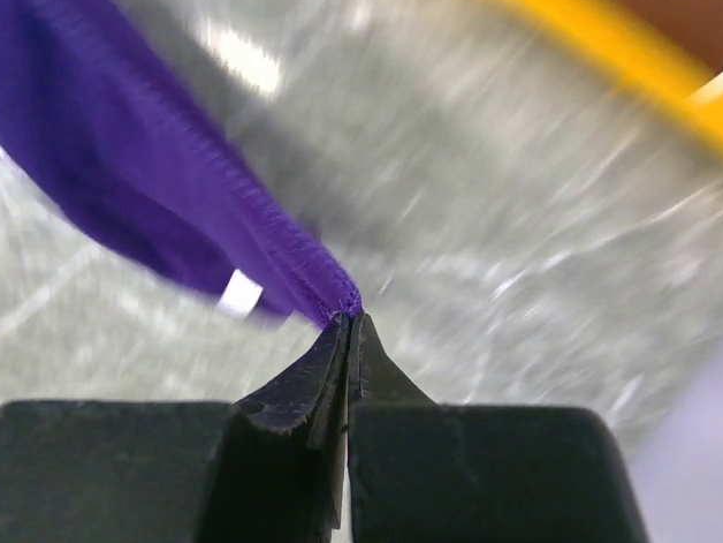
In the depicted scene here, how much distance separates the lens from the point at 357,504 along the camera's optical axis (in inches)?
1.18

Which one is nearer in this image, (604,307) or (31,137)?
(31,137)

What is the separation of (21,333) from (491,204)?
361 millimetres

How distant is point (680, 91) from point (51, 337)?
45.7cm

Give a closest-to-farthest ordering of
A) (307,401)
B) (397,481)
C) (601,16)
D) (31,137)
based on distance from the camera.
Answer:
1. (397,481)
2. (307,401)
3. (601,16)
4. (31,137)

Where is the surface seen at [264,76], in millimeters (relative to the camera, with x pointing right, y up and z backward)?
(-64, 129, -298)

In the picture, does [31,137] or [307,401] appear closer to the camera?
[307,401]

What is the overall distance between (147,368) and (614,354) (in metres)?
0.366

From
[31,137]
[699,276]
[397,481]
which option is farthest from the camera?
[699,276]

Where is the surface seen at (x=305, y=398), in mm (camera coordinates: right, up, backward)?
(-10, -23, -81)

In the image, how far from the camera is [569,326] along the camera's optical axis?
34.9 centimetres

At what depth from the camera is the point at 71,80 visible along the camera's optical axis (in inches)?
10.25

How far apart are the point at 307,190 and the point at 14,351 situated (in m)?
0.254

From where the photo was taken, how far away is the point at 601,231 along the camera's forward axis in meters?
0.331

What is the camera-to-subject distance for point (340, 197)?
32.0 centimetres

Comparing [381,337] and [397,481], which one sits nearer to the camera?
[397,481]

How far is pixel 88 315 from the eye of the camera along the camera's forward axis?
1.104ft

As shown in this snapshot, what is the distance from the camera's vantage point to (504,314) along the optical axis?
13.58 inches

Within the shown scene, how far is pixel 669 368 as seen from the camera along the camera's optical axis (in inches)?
14.20

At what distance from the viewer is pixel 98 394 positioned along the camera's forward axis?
0.353 metres

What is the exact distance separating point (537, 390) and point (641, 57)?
0.245 metres

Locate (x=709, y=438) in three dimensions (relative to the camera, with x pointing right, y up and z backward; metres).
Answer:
(0.283, -0.136, -0.360)

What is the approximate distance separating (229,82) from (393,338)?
0.214 metres
